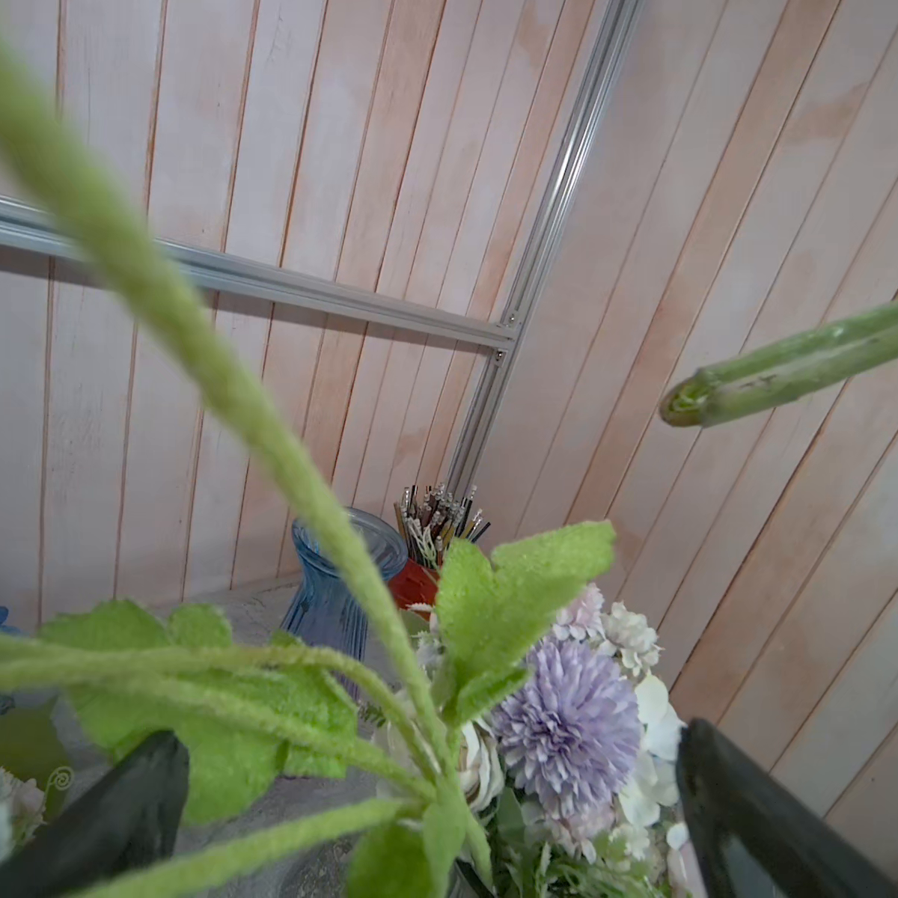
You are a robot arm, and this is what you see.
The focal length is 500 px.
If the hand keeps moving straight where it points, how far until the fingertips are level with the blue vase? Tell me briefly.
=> Looks like 265 mm.
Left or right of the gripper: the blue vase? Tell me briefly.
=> I'm going with left.
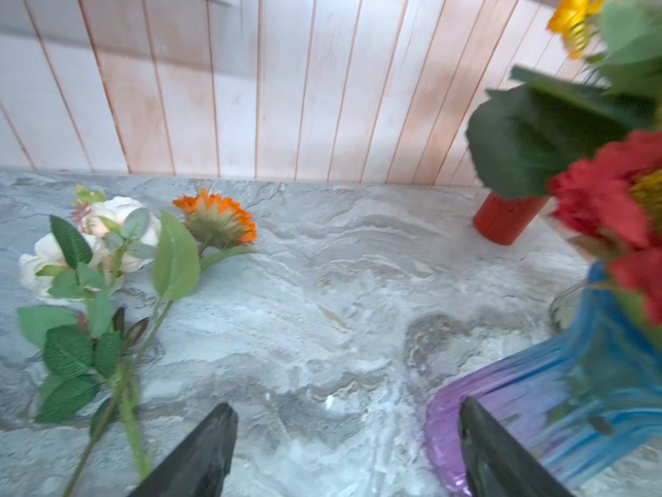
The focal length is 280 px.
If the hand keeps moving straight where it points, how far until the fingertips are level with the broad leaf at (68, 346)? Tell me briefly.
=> Looks like 133 mm.
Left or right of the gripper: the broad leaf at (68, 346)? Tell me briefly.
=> I'm going with left.
